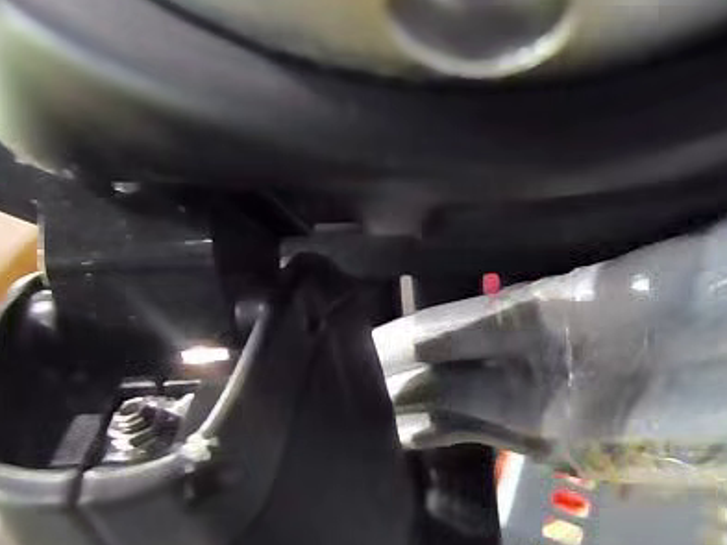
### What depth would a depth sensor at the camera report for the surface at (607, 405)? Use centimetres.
Estimated at 6.4 centimeters.

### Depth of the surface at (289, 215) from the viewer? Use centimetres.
Somewhere near 6.6 centimeters.

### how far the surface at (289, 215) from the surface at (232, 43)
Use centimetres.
Around 1.9 centimeters.

